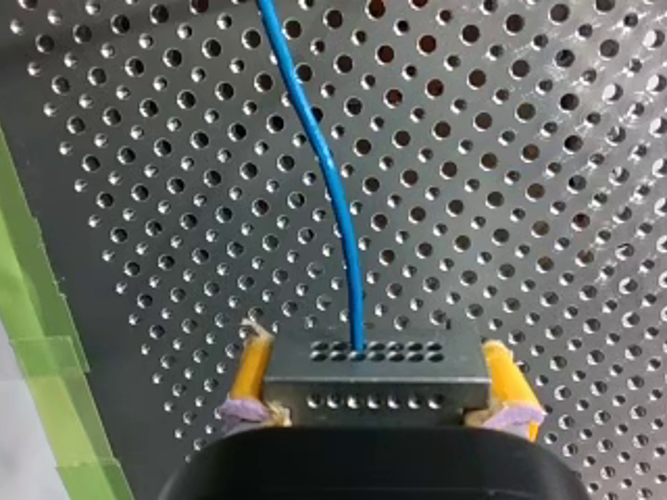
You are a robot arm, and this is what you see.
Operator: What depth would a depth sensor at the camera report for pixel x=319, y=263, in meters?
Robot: ~0.341m
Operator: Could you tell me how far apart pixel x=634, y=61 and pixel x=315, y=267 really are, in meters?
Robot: ~0.187m
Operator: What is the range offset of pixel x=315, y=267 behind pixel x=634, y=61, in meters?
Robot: ~0.057m
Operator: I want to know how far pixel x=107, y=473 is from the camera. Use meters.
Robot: ~0.411m
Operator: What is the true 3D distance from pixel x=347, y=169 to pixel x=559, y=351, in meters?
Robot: ~0.154m
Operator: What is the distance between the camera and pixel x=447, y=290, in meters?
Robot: ~0.335m
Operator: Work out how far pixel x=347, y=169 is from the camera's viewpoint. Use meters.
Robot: ~0.323m
